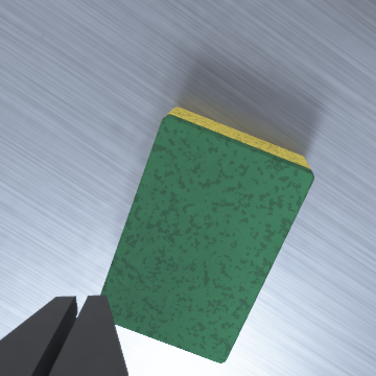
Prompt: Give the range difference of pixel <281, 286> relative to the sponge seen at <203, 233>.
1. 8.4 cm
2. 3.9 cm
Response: 2.

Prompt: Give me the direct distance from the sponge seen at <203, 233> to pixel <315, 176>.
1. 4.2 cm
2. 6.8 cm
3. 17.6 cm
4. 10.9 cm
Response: 2.

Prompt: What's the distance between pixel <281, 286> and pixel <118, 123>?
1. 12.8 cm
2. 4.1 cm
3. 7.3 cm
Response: 1.

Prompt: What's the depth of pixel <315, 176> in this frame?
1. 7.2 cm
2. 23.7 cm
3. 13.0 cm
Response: 2.

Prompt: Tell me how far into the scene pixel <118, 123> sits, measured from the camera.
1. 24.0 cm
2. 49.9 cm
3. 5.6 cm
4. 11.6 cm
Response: 1.

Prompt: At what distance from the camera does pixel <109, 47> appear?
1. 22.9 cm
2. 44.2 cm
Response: 1.

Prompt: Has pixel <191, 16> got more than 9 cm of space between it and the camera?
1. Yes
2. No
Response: 1.

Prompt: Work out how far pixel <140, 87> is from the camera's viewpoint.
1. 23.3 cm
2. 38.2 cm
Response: 1.

